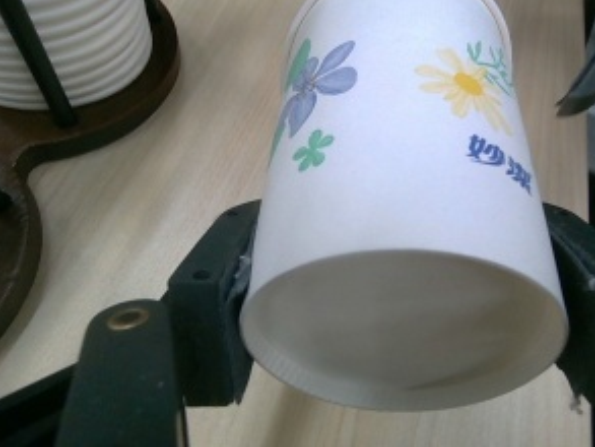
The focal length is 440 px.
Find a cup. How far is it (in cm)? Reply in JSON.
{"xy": [403, 313], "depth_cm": 6.9}
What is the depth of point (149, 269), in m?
0.151
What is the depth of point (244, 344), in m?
0.073
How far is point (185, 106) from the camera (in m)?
0.189
